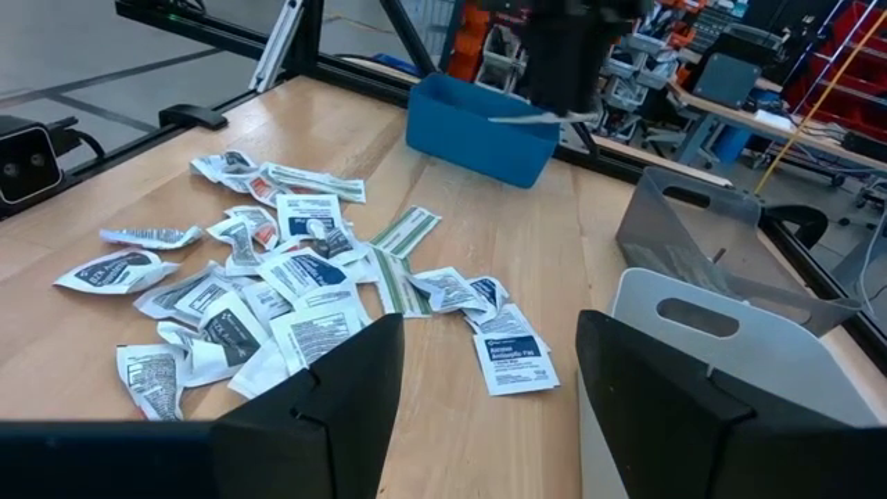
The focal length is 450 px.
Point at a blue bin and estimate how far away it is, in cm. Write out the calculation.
Position in the image: (501, 150)
Edge pixels: (409, 103), (551, 155)
Size in the image = sqrt((551 - 409)**2 + (155 - 103)**2) = 151 px
Real size ~ 17.8 cm
Depth = focal length * real size / size in the image = 450 * 17.8 / 151 = 53.0 cm
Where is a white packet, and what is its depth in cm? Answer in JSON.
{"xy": [128, 270], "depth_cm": 27.9}
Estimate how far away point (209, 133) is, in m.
0.456
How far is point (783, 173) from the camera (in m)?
4.025
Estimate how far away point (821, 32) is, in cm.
345.8
